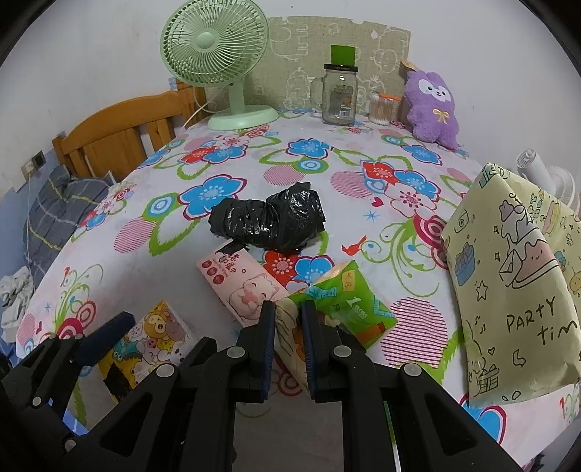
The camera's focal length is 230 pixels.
From the camera, how far is the spot at <240, 172>?
A. 29.9 centimeters B. 62.0 centimeters
-> A
Could you check if the spot at <390, 405> is closer to the camera than 2 centimeters?
A. Yes B. No
-> B
Check whether the green tissue pack at <347, 312> lies at a greater depth than the pink tissue pack at <239, 286>.
A. Yes B. No
-> B
closer to camera: the spot at <202, 245> or the spot at <413, 158>?
A. the spot at <202, 245> B. the spot at <413, 158>
-> A
Checking: how far is the spot at <413, 158> from the pink tissue pack at <239, 286>?
A. 24.2 centimeters B. 16.3 centimeters C. 35.8 centimeters D. 11.0 centimeters
-> C
